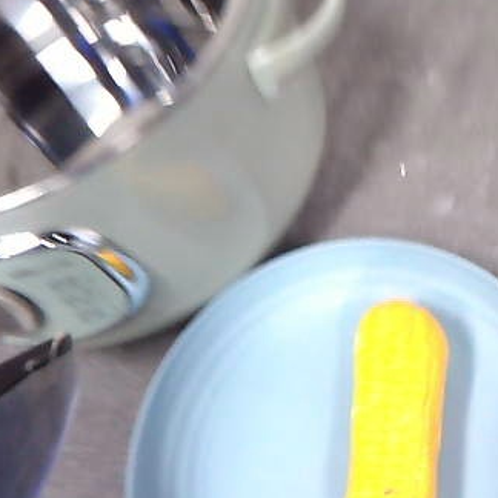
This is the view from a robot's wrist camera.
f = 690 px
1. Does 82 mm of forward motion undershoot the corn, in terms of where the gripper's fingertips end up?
yes
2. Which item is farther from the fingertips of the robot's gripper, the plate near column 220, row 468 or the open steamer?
the plate
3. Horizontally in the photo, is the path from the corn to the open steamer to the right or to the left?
left
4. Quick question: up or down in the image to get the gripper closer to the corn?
down
